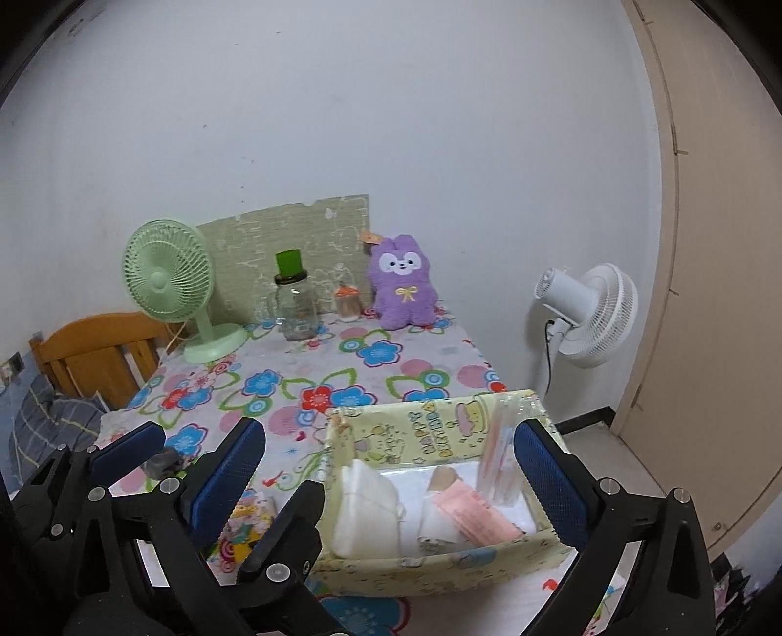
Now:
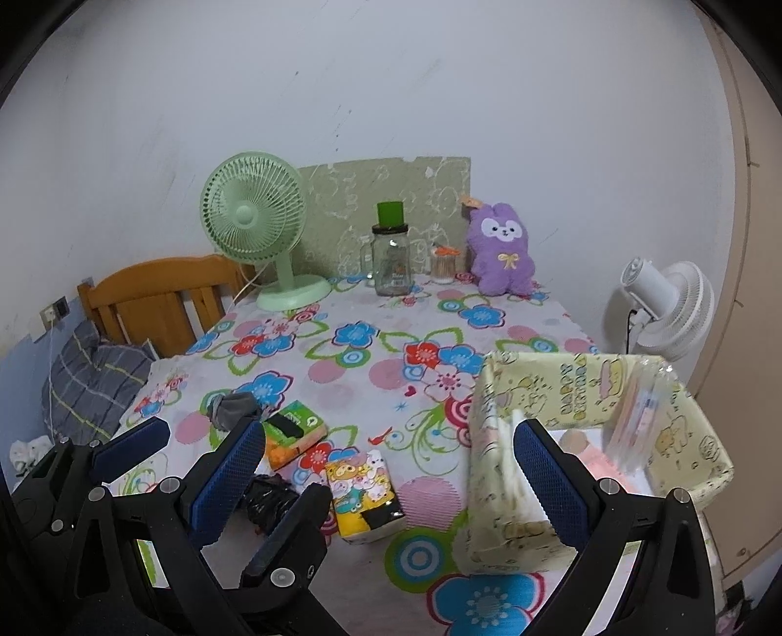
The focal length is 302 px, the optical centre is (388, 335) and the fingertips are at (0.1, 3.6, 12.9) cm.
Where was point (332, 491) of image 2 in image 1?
[230, 526]
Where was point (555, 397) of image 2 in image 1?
[413, 441]
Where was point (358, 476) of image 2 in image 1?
[247, 514]
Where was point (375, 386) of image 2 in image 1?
[272, 433]
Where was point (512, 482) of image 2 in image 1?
[348, 522]
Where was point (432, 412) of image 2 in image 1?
[317, 454]
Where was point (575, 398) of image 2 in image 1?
[434, 439]
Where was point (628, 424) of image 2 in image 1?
[492, 461]
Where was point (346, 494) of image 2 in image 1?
[238, 528]
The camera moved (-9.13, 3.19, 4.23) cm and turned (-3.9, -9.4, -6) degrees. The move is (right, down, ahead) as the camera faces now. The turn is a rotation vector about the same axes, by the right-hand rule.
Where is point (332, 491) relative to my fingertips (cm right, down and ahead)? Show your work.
Match in image 1: (230, 526)
Lens distortion: too large to triangulate
Estimated depth ≈ 21.9 cm
Right of the camera ≈ -4.6 cm
Down from the camera ≈ 12.6 cm
From the fingertips = (right, down, depth) - fingertips = (-4.6, 12.6, 21.9) - (0.1, 3.6, 12.9) = (-4.7, 9.0, 9.0) cm
Between the fingers? no
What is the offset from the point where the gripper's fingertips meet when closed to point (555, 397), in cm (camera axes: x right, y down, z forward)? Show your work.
Match in image 1: (413, 441)
Lens distortion: too large to triangulate
Estimated depth ≈ 23.9 cm
Right of the camera ≈ 15.2 cm
Down from the camera ≈ 5.6 cm
From the fingertips = (right, down, depth) - fingertips = (15.2, 5.6, 23.9) - (0.1, 3.6, 12.9) = (15.1, 2.0, 11.0) cm
Between the fingers? no
